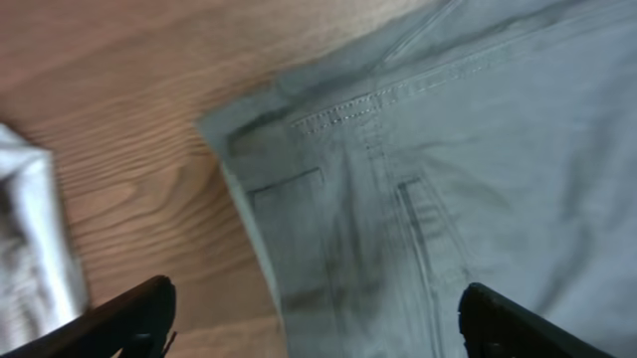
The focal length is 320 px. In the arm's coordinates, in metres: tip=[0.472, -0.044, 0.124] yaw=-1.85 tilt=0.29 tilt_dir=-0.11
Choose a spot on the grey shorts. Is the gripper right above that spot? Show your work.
Grey shorts: pixel (428, 155)
Going straight down, the gripper lands at: (328, 197)
Offset right in the picture ≈ 0.066 m
Offset up in the picture ≈ 0.029 m
Picture right, in the arm's axes = (cos(yaw), sin(yaw)) = (cos(-1.85), sin(-1.85)) = (-0.276, -0.961)
Picture up, in the arm's axes = (-sin(yaw), cos(yaw)) = (0.961, -0.276)
Move = offset right · picture right + offset up · picture up = 0.066 · (-0.276, -0.961) + 0.029 · (0.961, -0.276) = (0.010, -0.071) m
Goal = tip + move = (0.472, -0.044) + (0.010, -0.071) = (0.482, -0.115) m
Distance to move = √(0.010² + (-0.071)²) = 0.072 m
Lined up (within 0.02 m)? 0.072 ≥ 0.02, so no
